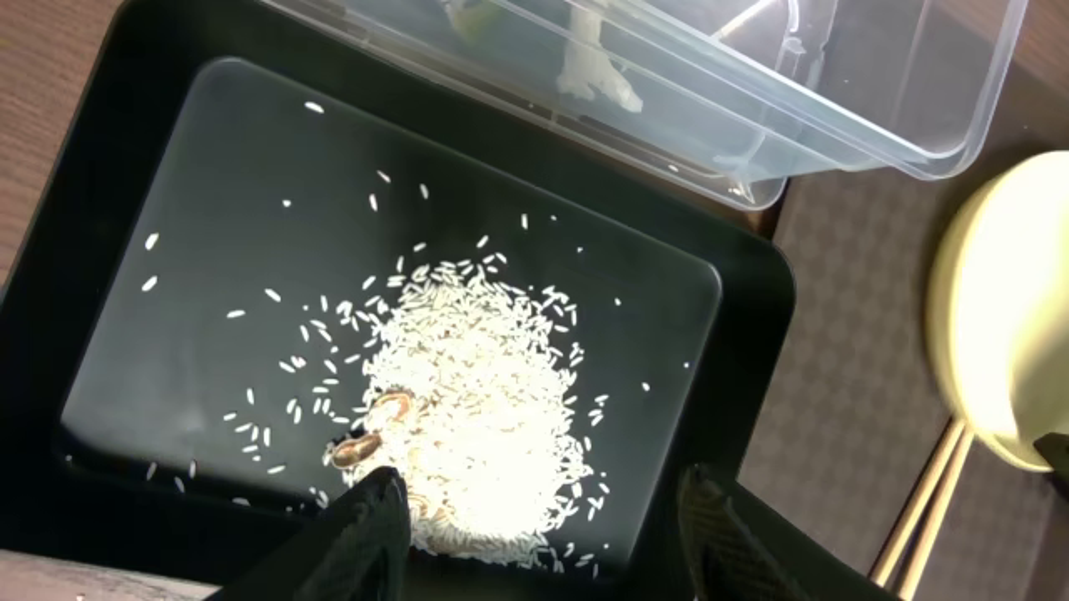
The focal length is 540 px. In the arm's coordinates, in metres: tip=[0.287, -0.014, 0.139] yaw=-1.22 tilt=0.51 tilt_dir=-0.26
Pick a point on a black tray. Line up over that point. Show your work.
Black tray: at (87, 515)
Spot straight below the gripper: (433, 366)
Gap right in the picture ~ -0.120 m
Gap up in the picture ~ -0.045 m
Picture right, in the arm's axes = (cos(yaw), sin(yaw)) = (cos(-1.22), sin(-1.22)) = (0.344, -0.939)
Picture up, in the arm's axes = (-sin(yaw), cos(yaw)) = (0.939, 0.344)
Move = gap right * picture right + gap up * picture up = -0.120 * (0.344, -0.939) + (-0.045) * (0.939, 0.344) = (-0.084, 0.097) m
New position = tip + move = (0.287, -0.014) + (-0.084, 0.097) = (0.203, 0.083) m
Length of the move = sqrt((-0.084)**2 + 0.097**2) = 0.128 m
Lined up already (within 0.02 m)? 0.128 >= 0.02, so no
